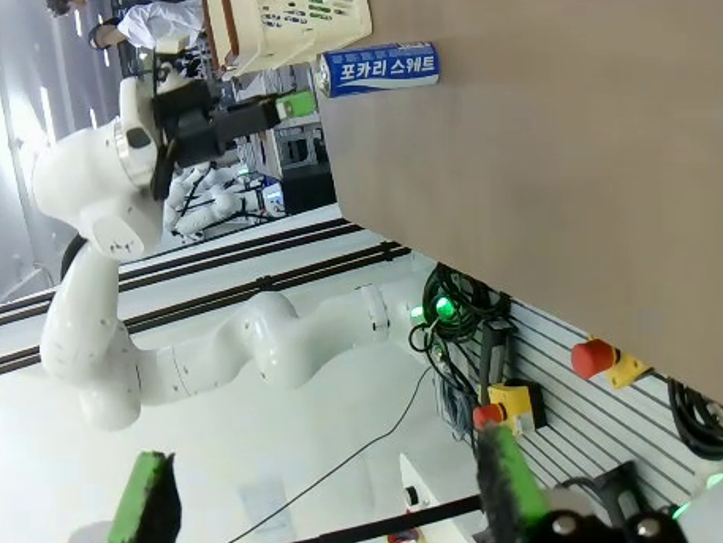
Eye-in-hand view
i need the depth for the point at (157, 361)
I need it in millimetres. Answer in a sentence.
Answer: The point at (157, 361) lies at roughly 946 mm from the camera.
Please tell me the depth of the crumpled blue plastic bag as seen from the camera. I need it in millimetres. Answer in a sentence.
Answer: No crumpled blue plastic bag in view, so I can't say.
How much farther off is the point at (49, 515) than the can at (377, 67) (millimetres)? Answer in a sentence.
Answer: The depth of the point at (49, 515) exceeds that of the can at (377, 67) by 1259 mm.
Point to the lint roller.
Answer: I don't see a lint roller.
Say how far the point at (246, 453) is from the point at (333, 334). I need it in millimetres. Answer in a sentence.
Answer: The real-world distance between the point at (246, 453) and the point at (333, 334) is approximately 1272 mm.
